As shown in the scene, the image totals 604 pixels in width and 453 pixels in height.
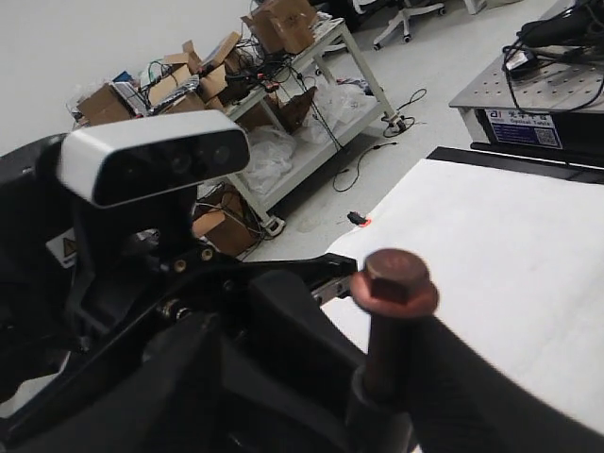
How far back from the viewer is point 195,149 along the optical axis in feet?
0.500

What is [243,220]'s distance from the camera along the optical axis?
2.709 m

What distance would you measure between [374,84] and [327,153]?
1.516 feet

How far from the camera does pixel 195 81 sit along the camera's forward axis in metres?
2.172

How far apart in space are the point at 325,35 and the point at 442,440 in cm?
240.8

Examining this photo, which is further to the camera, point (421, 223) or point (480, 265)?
point (421, 223)

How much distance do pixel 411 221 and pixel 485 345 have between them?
0.268 metres

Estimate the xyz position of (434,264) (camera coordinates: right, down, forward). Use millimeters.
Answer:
(173, 80, 633)

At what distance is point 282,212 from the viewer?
9.227ft

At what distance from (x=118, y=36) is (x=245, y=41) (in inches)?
62.58

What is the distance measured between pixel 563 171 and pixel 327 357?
0.620 m

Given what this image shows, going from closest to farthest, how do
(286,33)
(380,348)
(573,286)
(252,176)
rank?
(380,348), (573,286), (286,33), (252,176)

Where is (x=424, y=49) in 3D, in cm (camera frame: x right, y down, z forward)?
(87.3, -116.4, 349.2)

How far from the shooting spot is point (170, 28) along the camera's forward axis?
12.412 feet

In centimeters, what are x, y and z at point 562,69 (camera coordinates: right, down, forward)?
(38.0, -20.2, 69.7)

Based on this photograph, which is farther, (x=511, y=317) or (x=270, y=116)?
(x=270, y=116)

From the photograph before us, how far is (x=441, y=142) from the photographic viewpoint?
7.696 ft

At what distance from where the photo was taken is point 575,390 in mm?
415

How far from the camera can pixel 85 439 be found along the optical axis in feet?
0.199

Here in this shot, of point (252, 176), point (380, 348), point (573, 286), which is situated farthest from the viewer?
point (252, 176)

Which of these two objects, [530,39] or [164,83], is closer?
[530,39]

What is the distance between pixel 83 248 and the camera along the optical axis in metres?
0.166

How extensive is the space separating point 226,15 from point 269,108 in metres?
1.422
